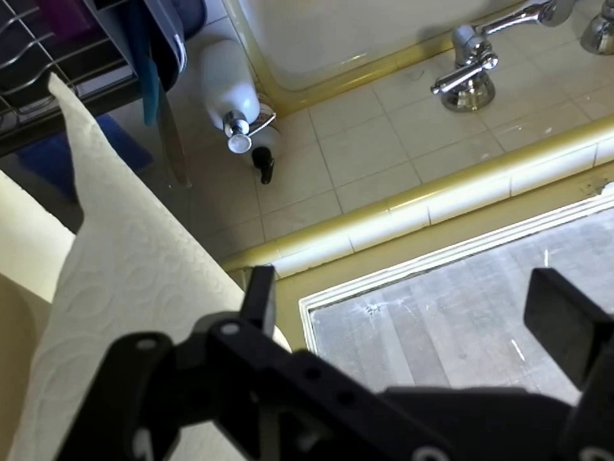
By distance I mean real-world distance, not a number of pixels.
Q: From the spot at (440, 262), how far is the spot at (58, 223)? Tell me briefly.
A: Approximately 0.443 m.
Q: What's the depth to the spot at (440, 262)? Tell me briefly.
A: About 0.613 m from the camera.
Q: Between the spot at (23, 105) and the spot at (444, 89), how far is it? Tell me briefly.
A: About 0.540 m.
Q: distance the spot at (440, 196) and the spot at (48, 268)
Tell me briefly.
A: They're about 0.437 m apart.
